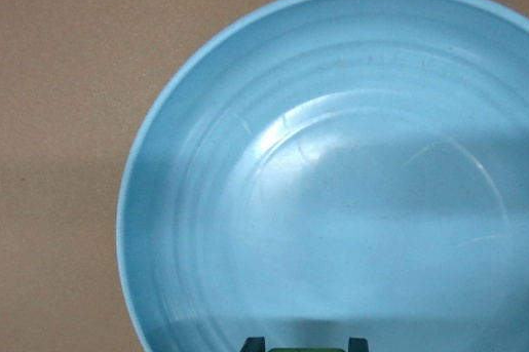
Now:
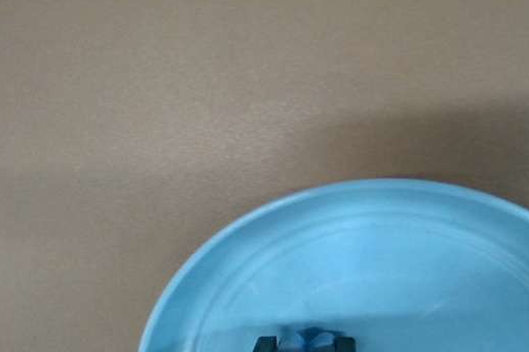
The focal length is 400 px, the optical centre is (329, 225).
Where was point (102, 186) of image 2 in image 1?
[99, 16]
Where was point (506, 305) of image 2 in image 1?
[495, 149]
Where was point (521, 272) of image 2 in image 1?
[511, 110]
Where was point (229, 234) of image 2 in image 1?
[224, 40]
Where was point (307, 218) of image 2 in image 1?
[304, 40]
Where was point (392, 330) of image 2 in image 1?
[380, 175]
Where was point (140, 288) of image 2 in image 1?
[130, 128]
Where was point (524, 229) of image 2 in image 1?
[518, 47]
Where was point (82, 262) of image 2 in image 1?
[74, 98]
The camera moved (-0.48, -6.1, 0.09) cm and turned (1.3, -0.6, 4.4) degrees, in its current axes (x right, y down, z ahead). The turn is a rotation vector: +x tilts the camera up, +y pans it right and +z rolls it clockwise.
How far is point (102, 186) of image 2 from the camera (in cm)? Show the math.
Match in image 1: (99, 16)
Lens distortion: small
Without the rotation = (99, 16) rotated by (-1.3, 0.6, -4.4) degrees = (92, 46)
Parallax in y = 46 - 186 = -140 px
Pixels from centre = 46 - 225 = -179 px
Depth = (focal length * move down - pixels from centre * move ahead) / parallax = (400 * (-6.1) - (-179) * 0.09) / (-140) = (-2440 - (-16.11)) / (-140) = -2423.89 / (-140) = 17.3 cm
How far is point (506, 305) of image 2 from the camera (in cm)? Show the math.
Match in image 1: (495, 149)
Lens distortion: small
Without the rotation = (495, 149) rotated by (-1.3, 0.6, -4.4) degrees = (493, 145)
Parallax in y = 145 - 305 = -160 px
Pixels from centre = 145 - 225 = -80 px
Depth = (focal length * move down - pixels from centre * move ahead) / parallax = (400 * (-6.1) - (-80) * 0.09) / (-160) = (-2440 - (-7.2)) / (-160) = -2432.8 / (-160) = 15.2 cm
